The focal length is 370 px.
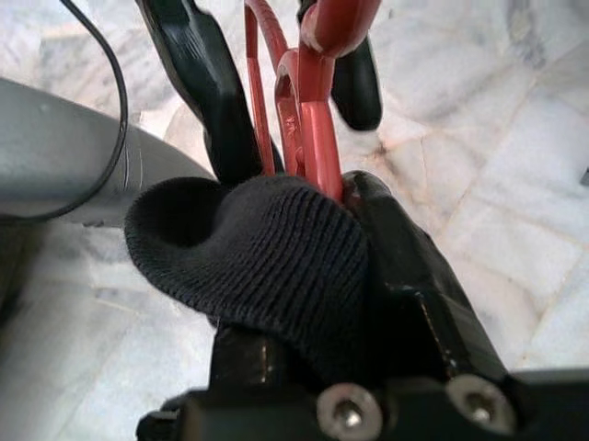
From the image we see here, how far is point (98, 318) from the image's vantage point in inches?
32.74

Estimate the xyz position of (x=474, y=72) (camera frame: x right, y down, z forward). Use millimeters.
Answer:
(473, -376, 968)

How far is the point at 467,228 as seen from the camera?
822 millimetres

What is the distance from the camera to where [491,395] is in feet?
0.202

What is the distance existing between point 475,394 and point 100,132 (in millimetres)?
283

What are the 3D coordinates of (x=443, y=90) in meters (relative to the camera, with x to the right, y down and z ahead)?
(0.385, -0.323, 0.955)

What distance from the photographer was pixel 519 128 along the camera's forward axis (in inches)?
35.40

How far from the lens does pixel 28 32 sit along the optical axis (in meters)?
1.124

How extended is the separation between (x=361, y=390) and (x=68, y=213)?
0.879 feet

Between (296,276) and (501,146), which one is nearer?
(296,276)

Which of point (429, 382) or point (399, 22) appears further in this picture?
point (399, 22)

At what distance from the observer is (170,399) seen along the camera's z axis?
28.78 inches

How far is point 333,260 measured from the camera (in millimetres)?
60

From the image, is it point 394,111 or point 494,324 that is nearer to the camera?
point 494,324

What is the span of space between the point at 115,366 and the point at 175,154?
2.175 feet

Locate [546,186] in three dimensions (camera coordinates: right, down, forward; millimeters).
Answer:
(576, -64, 842)

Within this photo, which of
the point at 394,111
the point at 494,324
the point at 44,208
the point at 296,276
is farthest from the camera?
the point at 394,111

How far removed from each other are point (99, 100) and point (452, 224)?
966 millimetres

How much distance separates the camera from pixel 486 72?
3.165 feet

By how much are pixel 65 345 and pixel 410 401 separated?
96.7 centimetres

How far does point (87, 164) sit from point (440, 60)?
987 millimetres

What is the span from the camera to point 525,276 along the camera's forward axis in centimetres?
77.7

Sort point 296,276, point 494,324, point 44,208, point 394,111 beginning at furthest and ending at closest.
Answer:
1. point 394,111
2. point 494,324
3. point 44,208
4. point 296,276
